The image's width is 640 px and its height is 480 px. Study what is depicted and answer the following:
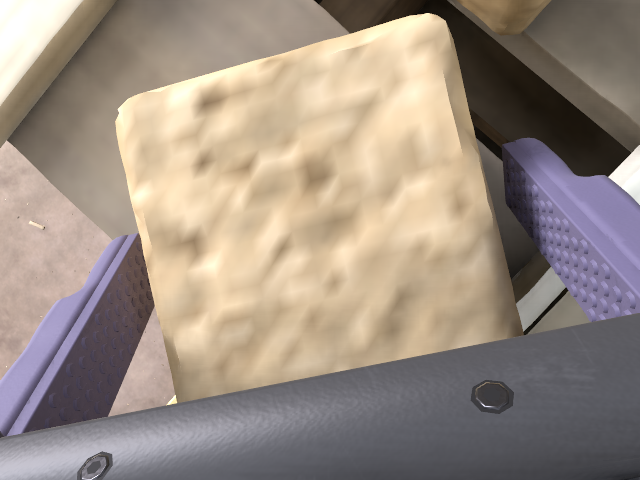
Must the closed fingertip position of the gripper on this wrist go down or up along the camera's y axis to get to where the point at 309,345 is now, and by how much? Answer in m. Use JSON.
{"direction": "down", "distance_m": 0.033}

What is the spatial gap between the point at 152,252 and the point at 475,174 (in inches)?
3.24

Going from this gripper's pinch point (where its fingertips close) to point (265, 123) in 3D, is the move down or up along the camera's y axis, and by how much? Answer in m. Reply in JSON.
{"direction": "up", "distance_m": 0.022}

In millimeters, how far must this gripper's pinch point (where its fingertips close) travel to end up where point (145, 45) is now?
120

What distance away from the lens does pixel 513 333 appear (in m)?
0.12

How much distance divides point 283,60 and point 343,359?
0.247 feet

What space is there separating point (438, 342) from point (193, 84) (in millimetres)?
88

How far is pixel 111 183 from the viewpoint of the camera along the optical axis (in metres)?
0.21

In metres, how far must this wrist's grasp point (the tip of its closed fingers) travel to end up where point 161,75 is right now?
0.11

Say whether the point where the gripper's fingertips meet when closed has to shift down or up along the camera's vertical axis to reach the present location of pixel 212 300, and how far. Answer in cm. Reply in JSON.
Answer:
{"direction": "down", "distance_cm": 2.2}

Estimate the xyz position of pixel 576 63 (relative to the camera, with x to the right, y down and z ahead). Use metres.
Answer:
(0.097, -0.067, 0.187)

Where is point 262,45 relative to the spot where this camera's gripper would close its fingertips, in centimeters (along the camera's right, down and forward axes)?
(-2.4, -7.3, 5.0)

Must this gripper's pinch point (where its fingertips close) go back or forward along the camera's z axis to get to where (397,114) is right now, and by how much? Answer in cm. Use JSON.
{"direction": "back", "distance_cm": 3.4}

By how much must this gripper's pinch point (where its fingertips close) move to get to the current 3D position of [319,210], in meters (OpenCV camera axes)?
(0.000, 0.000, -0.032)

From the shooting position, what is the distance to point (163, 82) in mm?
208

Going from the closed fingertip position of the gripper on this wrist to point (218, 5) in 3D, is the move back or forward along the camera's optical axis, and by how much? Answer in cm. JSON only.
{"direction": "forward", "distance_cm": 5.2}

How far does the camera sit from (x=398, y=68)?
11.9cm

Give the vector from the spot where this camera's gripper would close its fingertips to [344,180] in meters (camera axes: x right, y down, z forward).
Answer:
(0.006, -0.007, -0.033)

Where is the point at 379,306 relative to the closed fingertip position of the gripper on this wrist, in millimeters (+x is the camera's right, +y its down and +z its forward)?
(14, 23, -33)

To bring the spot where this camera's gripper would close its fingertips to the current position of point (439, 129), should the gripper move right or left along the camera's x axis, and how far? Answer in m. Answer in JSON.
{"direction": "right", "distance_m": 0.028}
